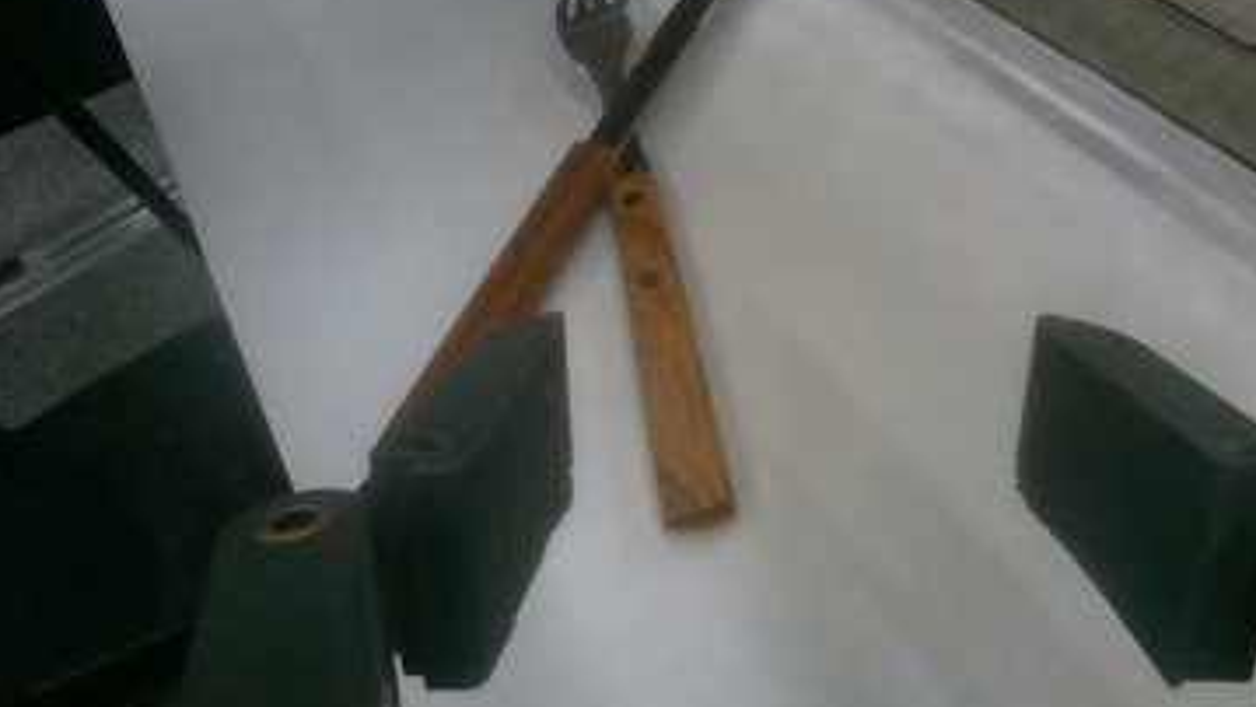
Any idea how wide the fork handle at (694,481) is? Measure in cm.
1.3 cm.

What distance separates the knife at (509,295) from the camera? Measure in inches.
7.5 in.

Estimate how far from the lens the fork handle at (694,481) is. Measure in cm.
16.4 cm.

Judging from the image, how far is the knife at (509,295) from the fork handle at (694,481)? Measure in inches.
2.7 in.

